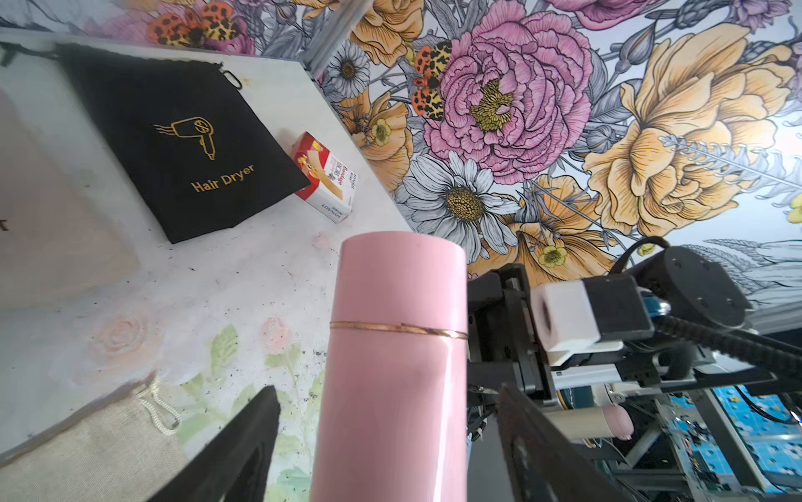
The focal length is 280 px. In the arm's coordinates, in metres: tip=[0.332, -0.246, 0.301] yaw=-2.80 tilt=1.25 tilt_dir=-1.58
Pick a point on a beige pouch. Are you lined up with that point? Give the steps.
Beige pouch: pixel (62, 252)
Spot straight below the gripper: (167, 440)
Offset right in the image ≈ -0.128 m
Offset up in the image ≈ 0.114 m
Image right, in the arm's axes = (cos(yaw), sin(yaw)) = (cos(-2.80), sin(-2.80)) = (-0.942, -0.335)
Image up, in the arm's axes = (-sin(yaw), cos(yaw)) = (0.335, -0.942)
Move = offset right · image right + offset up · image up = -0.128 · (-0.942, -0.335) + 0.114 · (0.335, -0.942) = (0.159, -0.065) m
Target = tip + move = (0.332, -0.246) + (0.159, -0.065) = (0.491, -0.311) m
Length of the move = √(0.159² + (-0.065)²) = 0.172 m
Lined up (within 0.02 m)? 0.172 ≥ 0.02, so no
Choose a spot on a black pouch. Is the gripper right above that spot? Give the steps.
Black pouch: pixel (210, 170)
Spot straight below the gripper: (167, 440)
Offset right in the image ≈ -0.066 m, after correcting for the viewing angle (in raw pixels, the point is right of the landing spot)
Offset up in the image ≈ 0.301 m
Image right, in the arm's axes = (cos(yaw), sin(yaw)) = (cos(-2.80), sin(-2.80)) = (-0.942, -0.335)
Image up, in the arm's axes = (-sin(yaw), cos(yaw)) = (0.335, -0.942)
Move = offset right · image right + offset up · image up = -0.066 · (-0.942, -0.335) + 0.301 · (0.335, -0.942) = (0.163, -0.261) m
Target = tip + move = (0.332, -0.246) + (0.163, -0.261) = (0.495, -0.507) m
Length of the move = √(0.163² + (-0.261)²) = 0.308 m
Lined up (within 0.02 m)? 0.308 ≥ 0.02, so no
